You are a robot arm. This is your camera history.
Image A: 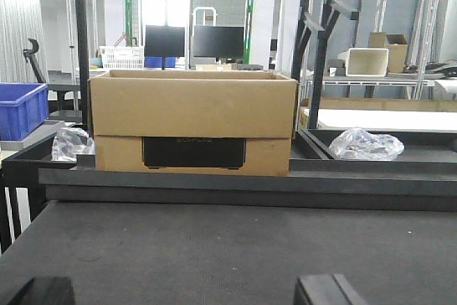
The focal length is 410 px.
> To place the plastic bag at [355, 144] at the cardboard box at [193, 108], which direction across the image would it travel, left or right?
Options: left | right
left
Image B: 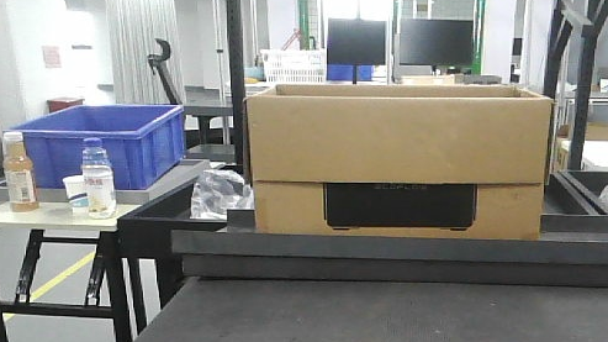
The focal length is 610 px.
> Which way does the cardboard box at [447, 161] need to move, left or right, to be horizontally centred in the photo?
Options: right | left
left
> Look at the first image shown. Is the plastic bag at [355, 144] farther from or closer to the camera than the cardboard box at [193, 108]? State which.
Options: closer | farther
farther
